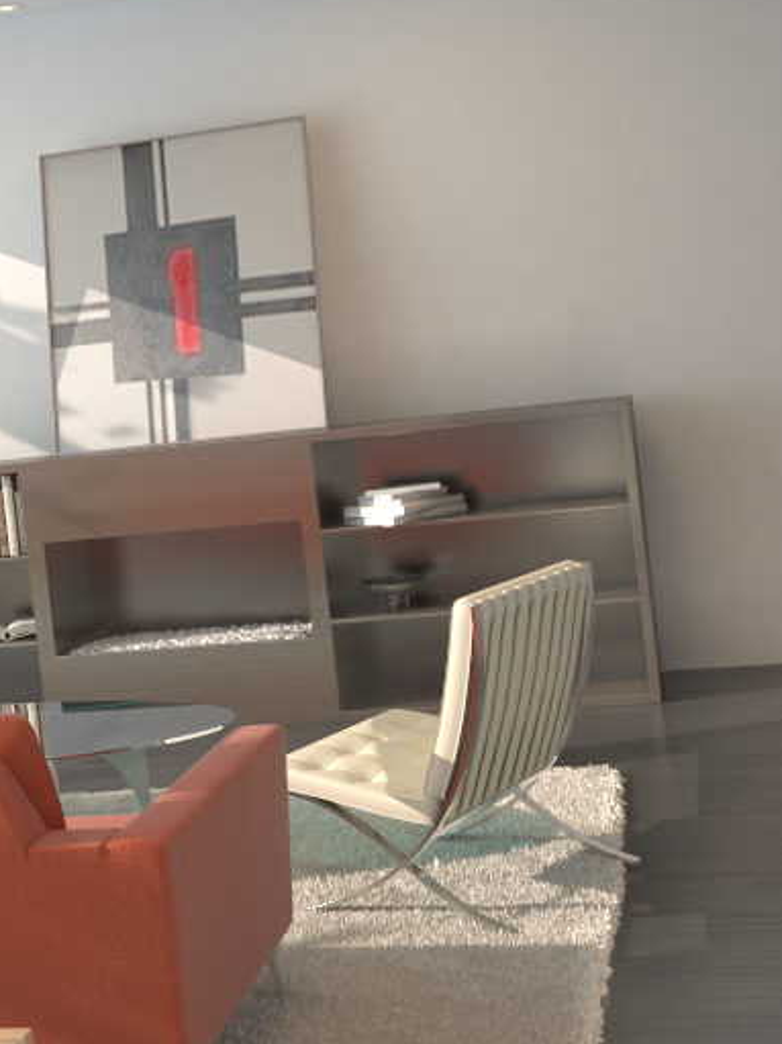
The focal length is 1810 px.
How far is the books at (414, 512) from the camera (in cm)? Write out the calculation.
Edge pixels: (344, 513), (468, 507)
Actual span: about 50.2 cm
Span in pixels = sqrt((468 - 344)^2 + (513 - 507)^2) = 124 px
Depth = focal length * actual span / span in pixels = 1810 * 50.2 / 124 = 732.8 cm
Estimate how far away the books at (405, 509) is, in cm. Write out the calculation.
Edge pixels: (343, 518), (466, 500)
Actual span: about 50.4 cm
Span in pixels = sqrt((466 - 343)^2 + (518 - 500)^2) = 124 px
Depth = focal length * actual span / span in pixels = 1810 * 50.4 / 124 = 735.7 cm
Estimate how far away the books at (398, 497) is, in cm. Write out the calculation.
Edge pixels: (358, 500), (448, 493)
Actual span: about 36.6 cm
Span in pixels = sqrt((448 - 358)^2 + (500 - 493)^2) = 90 px
Depth = focal length * actual span / span in pixels = 1810 * 36.6 / 90 = 736.1 cm
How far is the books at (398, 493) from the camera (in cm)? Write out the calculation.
Edge pixels: (358, 498), (445, 487)
Actual span: about 35.8 cm
Span in pixels = sqrt((445 - 358)^2 + (498 - 487)^2) = 88 px
Depth = focal length * actual span / span in pixels = 1810 * 35.8 / 88 = 736.3 cm
